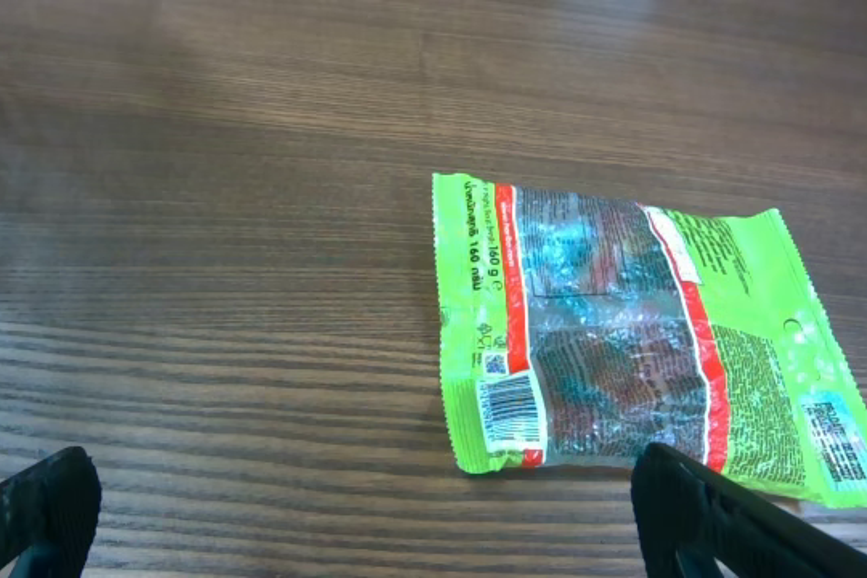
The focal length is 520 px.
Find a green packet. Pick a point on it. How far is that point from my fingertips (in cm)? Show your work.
Where the fingertips would meet: at (364, 474), depth: about 9.5 cm
Green packet: at (636, 331), depth: about 21.1 cm
Forward = object depth - fingertip depth = 21.1 - 9.5 = 11.6 cm
Right of the fingertips: about 11.0 cm
Down from the fingertips: about -1.7 cm
Straight-line distance = sqrt(forward^2 + right^2 + down^2) = sqrt(11.6^2 + 11.0^2 + (-1.7)^2) = 16.1 cm
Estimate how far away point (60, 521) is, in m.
0.08
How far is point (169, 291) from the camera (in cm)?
21.9
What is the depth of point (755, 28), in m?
0.41
